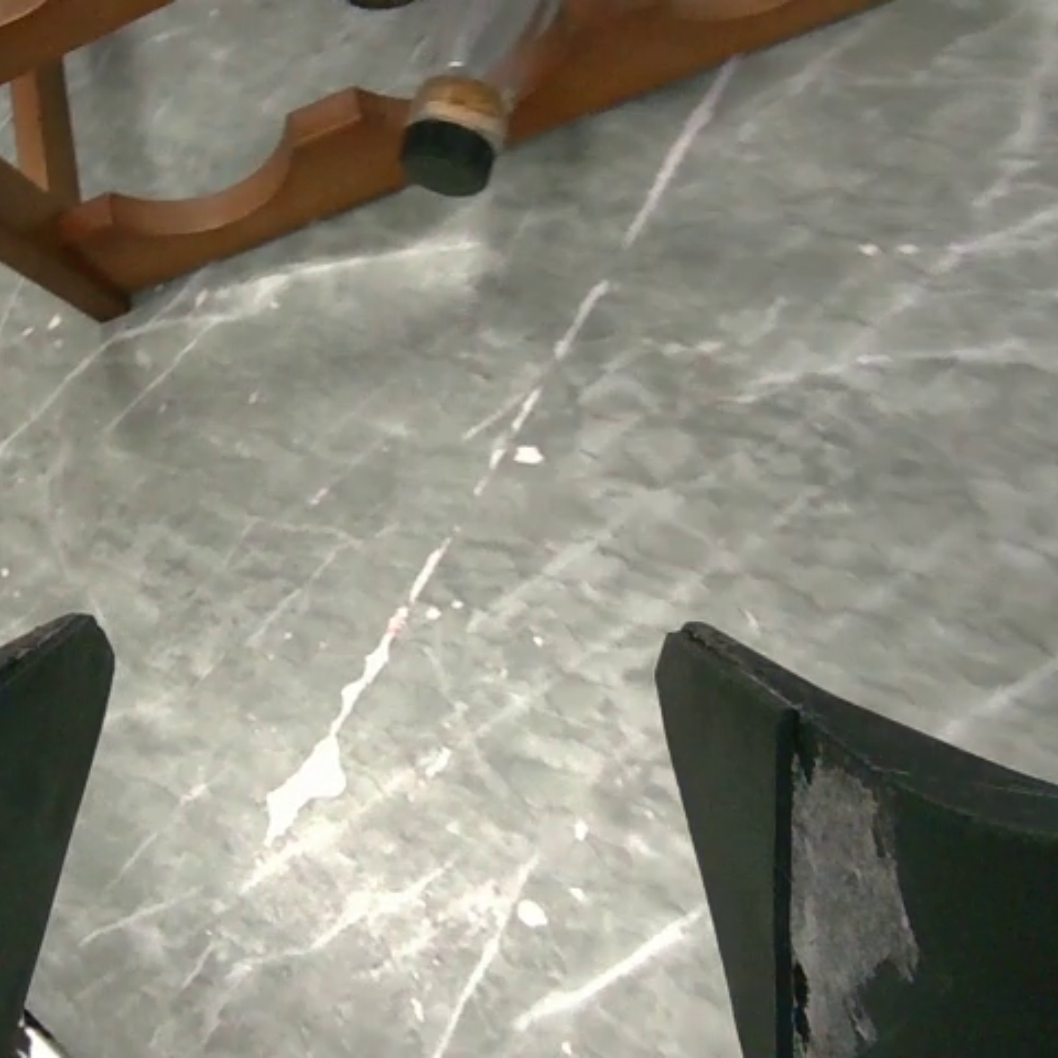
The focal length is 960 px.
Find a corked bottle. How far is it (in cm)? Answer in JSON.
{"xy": [463, 98], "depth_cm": 27.9}
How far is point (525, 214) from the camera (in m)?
0.329
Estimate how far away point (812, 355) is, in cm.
29.1
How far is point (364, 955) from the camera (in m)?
0.298
